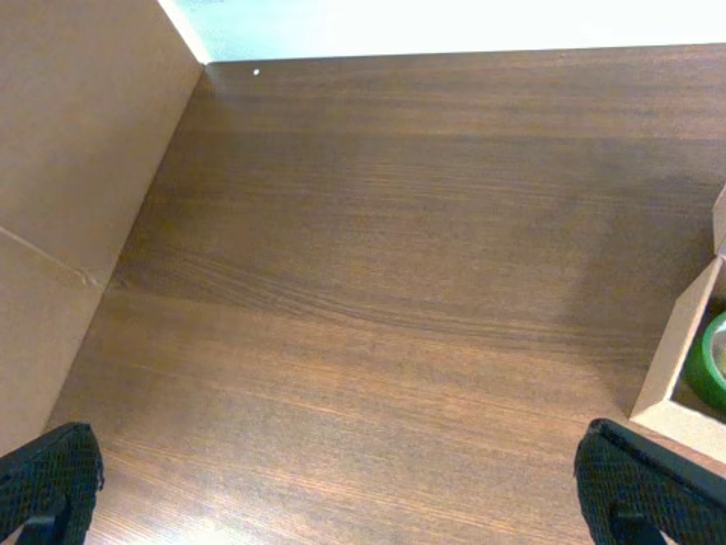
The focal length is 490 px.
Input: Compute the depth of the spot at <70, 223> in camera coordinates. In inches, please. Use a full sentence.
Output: Relative to the camera, the spot at <70, 223> sits at a depth of 24.1in.
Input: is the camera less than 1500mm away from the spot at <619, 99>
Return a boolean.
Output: True
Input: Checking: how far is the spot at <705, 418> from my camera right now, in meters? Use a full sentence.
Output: The range from the camera to the spot at <705, 418> is 0.357m.
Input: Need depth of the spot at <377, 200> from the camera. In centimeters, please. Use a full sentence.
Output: The spot at <377, 200> sits 63.1cm from the camera.
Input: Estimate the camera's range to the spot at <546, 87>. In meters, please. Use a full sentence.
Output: From where the picture was taken, the spot at <546, 87> is about 0.643m away.
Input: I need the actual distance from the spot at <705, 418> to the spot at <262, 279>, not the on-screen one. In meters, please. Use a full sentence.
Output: From the spot at <705, 418> to the spot at <262, 279> it is 0.468m.
